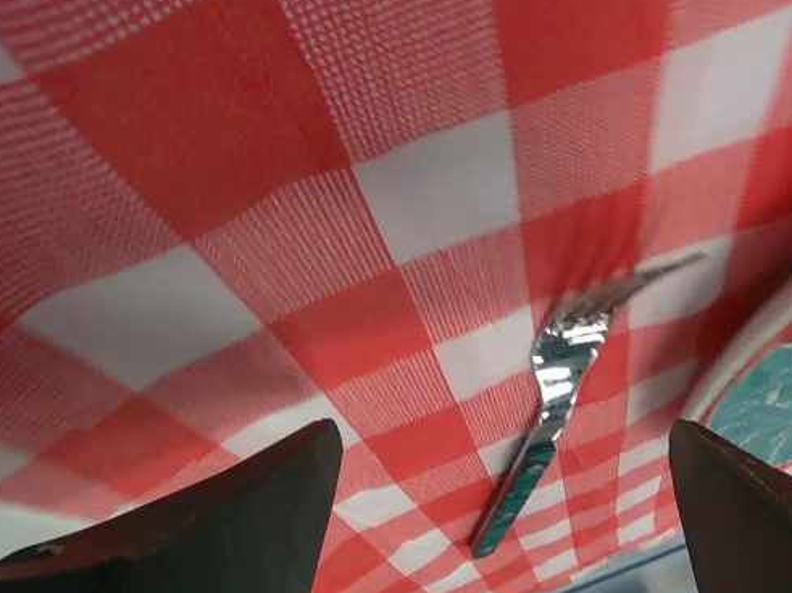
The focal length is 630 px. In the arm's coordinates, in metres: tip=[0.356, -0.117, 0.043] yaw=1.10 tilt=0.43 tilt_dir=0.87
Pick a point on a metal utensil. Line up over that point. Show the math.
Metal utensil: at (566, 345)
Where the gripper would land: (445, 368)
Error right in the image ≈ 0.034 m
Error up in the image ≈ -0.005 m, after correcting for the viewing angle (in raw pixels, the point is above the landing spot)
Image right, in the arm's axes = (cos(yaw), sin(yaw)) = (cos(1.10), sin(1.10)) = (0.454, 0.891)
Image up, in the arm's axes = (-sin(yaw), cos(yaw)) = (-0.891, 0.454)
Move = error right × image right + error up × image up = 0.034 × (0.454, 0.891) + (-0.005) × (-0.891, 0.454) = (0.020, 0.028) m
Target = tip + move = (0.356, -0.117) + (0.020, 0.028) = (0.376, -0.089) m
Length of the move = √(0.020² + 0.028²) = 0.034 m
Lined up before moving (within 0.02 m)? 0.034 ≥ 0.02, so no
